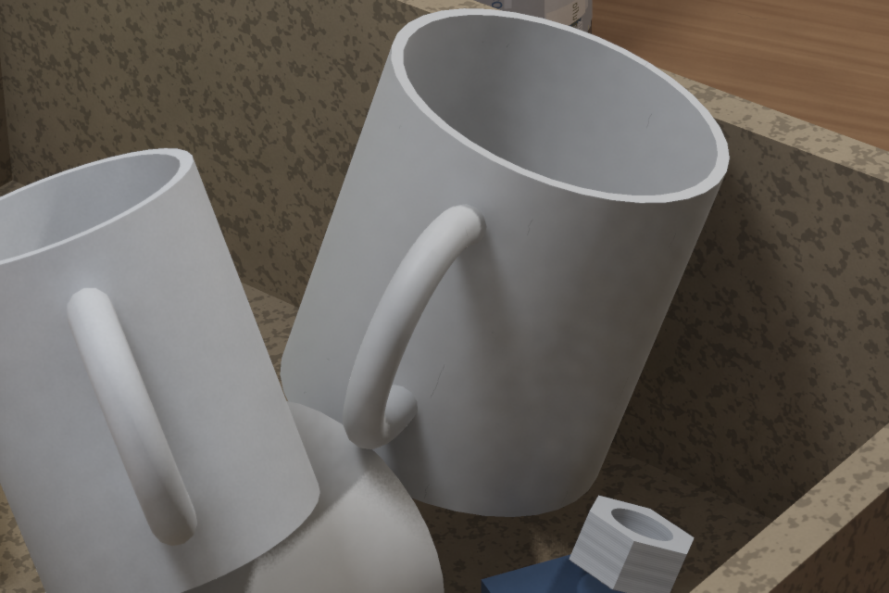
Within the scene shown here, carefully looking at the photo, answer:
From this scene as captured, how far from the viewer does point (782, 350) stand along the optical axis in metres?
0.83

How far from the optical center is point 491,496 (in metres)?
0.79

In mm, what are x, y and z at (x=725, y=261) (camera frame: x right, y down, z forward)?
(73, -9, 832)

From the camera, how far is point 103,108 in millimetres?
972

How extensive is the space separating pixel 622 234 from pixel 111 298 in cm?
13.6

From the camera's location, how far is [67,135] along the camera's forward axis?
3.246 ft

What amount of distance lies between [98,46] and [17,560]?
0.595 ft

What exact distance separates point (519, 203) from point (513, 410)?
2.27 inches

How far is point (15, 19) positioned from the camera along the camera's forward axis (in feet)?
3.22

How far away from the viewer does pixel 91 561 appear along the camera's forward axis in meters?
0.70

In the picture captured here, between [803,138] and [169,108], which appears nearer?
[803,138]

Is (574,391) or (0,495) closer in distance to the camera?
(574,391)

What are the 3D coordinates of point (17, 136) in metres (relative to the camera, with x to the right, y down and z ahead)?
(-0.135, -0.050, 1.006)

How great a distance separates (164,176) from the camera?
72.3 centimetres

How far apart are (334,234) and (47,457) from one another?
12.6 centimetres

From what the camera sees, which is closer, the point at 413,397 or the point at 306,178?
the point at 413,397

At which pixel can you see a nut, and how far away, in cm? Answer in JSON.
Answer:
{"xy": [631, 548], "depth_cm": 76.4}

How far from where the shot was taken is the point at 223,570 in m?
0.70
